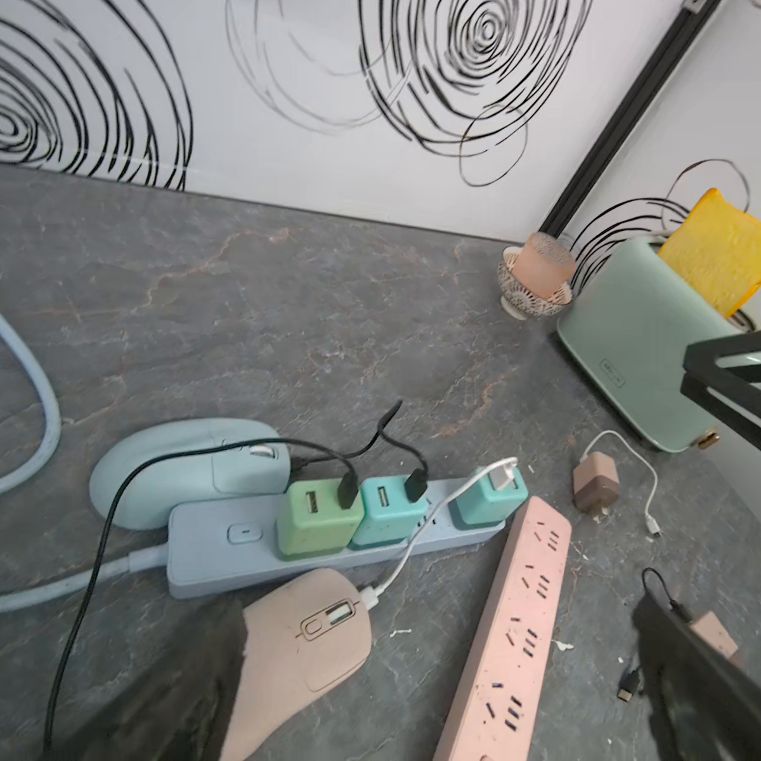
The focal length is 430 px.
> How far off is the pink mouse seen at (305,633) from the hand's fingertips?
6.6 inches
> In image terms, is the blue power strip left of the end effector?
yes
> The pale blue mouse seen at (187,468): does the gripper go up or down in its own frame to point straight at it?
down
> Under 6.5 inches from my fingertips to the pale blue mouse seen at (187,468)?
no
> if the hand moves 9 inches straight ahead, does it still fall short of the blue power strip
no
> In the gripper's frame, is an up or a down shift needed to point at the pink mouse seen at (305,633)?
down
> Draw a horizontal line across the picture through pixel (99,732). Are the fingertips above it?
yes
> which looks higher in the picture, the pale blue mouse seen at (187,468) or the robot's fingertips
the pale blue mouse seen at (187,468)
